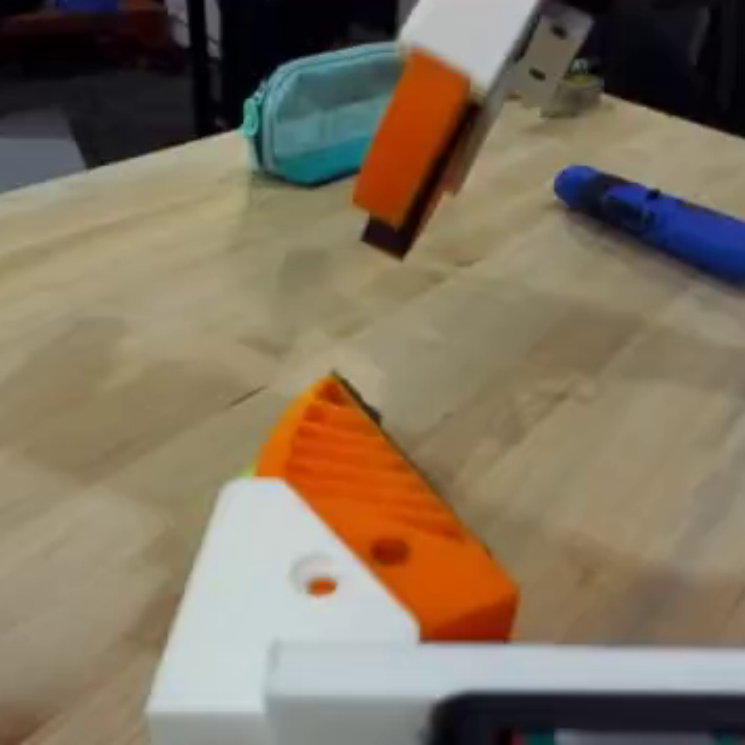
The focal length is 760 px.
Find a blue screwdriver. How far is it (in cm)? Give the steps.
Location: (674, 217)
Endpoints: (664, 253), (689, 201)
Size in the image = √((689 - 664)² + (253 - 201)²) = 58 px
True size ≈ 4.5 cm
Distance = focal length × true size / size in the image = 760 × 4.5 / 58 = 59.0 cm
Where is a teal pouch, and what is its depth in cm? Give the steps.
Location: (324, 110)
Endpoints: (311, 55), (339, 180)
Size in the image = √((339 - 311)² + (180 - 55)²) = 128 px
True size ≈ 10.5 cm
Distance = focal length × true size / size in the image = 760 × 10.5 / 128 = 62.3 cm
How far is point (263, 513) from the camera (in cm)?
11.8
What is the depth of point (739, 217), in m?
0.728
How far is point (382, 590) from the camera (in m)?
0.104
